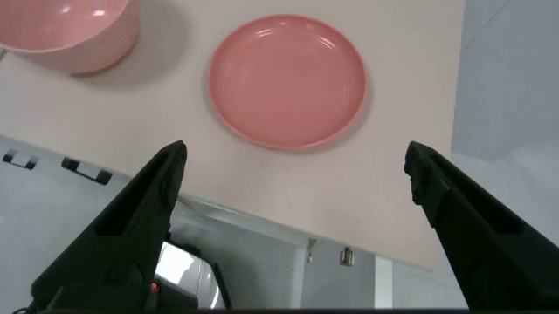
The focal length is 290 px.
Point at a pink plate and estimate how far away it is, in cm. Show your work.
Location: (288, 83)
Edge pixels: (209, 81), (366, 81)
Size in pixels = 366 - 209 = 157 px
Real size ≈ 16.9 cm
Distance = focal length * real size / size in pixels = 290 * 16.9 / 157 = 31.2 cm
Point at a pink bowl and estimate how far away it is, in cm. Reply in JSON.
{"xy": [72, 35], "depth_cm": 34.5}
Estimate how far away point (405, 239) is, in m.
0.270
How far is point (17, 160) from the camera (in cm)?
109.8
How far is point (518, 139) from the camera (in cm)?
98.3
